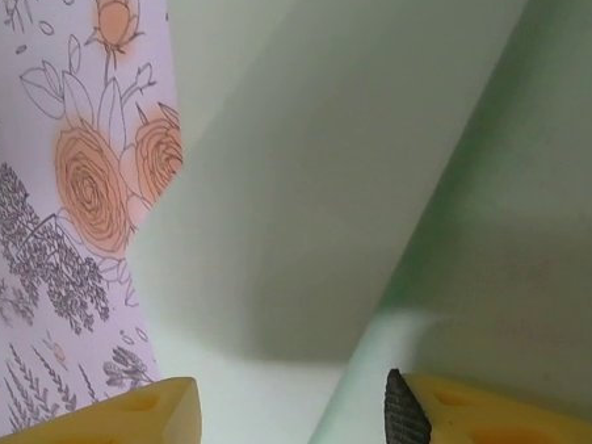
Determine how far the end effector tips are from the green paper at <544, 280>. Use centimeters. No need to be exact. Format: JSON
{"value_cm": 5}
